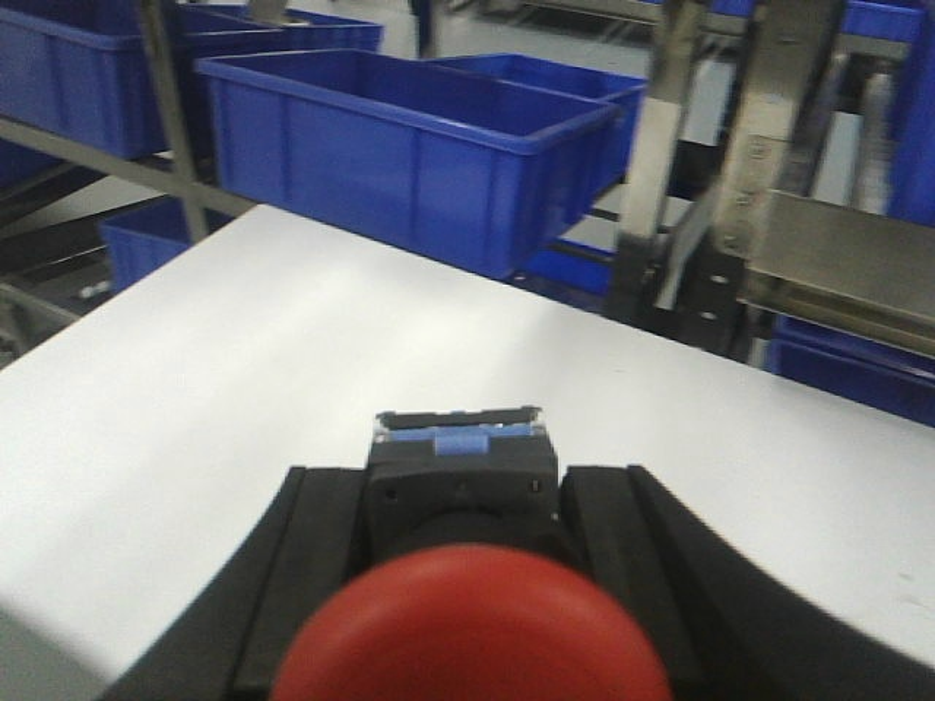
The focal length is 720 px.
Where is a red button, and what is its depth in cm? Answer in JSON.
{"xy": [465, 643], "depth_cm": 7.2}
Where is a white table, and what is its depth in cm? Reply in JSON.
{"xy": [221, 396], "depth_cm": 61.7}
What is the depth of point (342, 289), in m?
0.742
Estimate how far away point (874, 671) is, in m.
0.068
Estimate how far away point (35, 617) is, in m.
0.464
